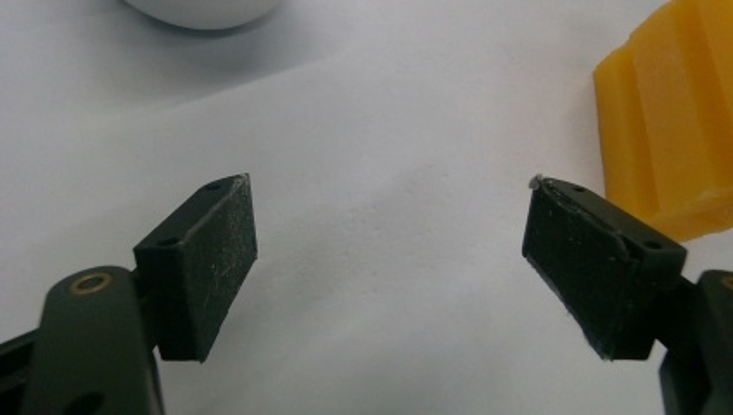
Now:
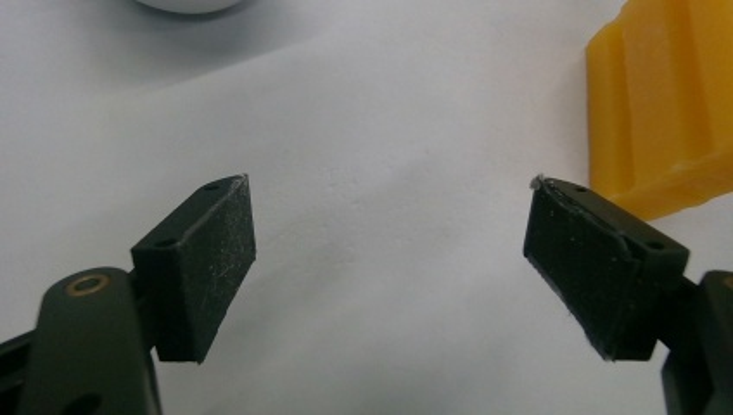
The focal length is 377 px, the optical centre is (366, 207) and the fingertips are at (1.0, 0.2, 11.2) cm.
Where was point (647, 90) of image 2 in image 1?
[666, 116]
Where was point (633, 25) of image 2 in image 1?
[645, 51]
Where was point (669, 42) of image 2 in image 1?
[688, 69]
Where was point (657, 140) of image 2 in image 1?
[682, 167]
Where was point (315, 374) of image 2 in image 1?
out of view
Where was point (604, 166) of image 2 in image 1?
[623, 191]
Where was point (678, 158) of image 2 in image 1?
[707, 186]
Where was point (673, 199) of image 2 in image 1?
[697, 225]
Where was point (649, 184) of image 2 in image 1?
[676, 210]
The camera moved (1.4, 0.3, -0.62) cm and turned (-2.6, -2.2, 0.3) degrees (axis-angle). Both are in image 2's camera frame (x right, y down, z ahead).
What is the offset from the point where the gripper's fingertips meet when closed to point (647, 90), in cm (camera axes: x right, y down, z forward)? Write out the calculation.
Same point in image 1: (666, 116)
Lens distortion: small
With the camera's turn undone = (666, 116) rotated by (2.6, 2.2, -0.3) degrees = (694, 93)
Shift in x = 694 - 647 = 47 px
Pixels from centre = 694 - 366 = 328 px
Depth = (focal length · move right - pixels from centre · move ahead) / shift = (377 · 1.4 - 328 · (-0.62)) / 47 = (527.8 - (-203.36)) / 47 = 731.16 / 47 = 15.6 cm
Right of the camera ≈ 11.8 cm
Down from the camera ≈ -4.9 cm
Offset = (right, down, depth) - fingertips = (11.8, -4.9, 15.6) - (1.0, 0.2, 11.2) = (10.8, -5.1, 4.4) cm
Between the fingers? no
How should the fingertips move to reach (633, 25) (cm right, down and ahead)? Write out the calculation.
Same point in image 1: (645, 51)
Lens distortion: small
With the camera's turn undone = (645, 51) rotated by (2.6, 2.2, -0.3) degrees = (673, 24)
Shift in x = 673 - 633 = 40 px
Pixels from centre = 673 - 366 = 307 px
Depth = (focal length · move right - pixels from centre · move ahead) / shift = (377 · 1.4 - 307 · (-0.62)) / 40 = (527.8 - (-190.34)) / 40 = 718.14 / 40 = 18.0 cm
Right of the camera ≈ 12.9 cm
Down from the camera ≈ -8.8 cm
Offset = (right, down, depth) - fingertips = (12.9, -8.8, 18.0) - (1.0, 0.2, 11.2) = (11.9, -9.0, 6.8) cm
Between the fingers? no
